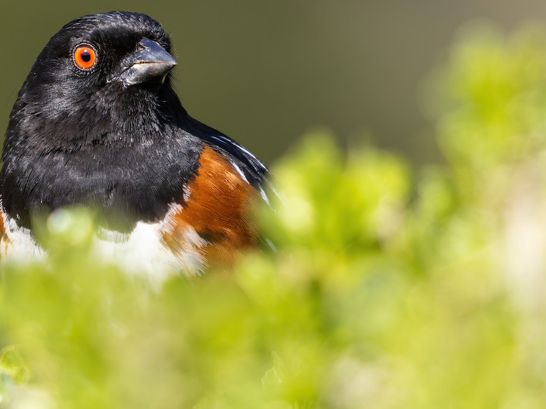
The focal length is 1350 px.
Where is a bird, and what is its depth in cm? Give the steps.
Pixel: (122, 156)
Endpoints: (28, 74), (237, 257)
Apparent span = sqrt((237 - 28)^2 + (257 - 74)^2) = 278 px
Actual span: about 7.5 cm
Depth = focal length * actual span / apparent span = 1350 * 7.5 / 278 = 36.4 cm
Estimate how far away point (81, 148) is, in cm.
36.3
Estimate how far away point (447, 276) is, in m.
0.201
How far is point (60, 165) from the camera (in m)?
0.359
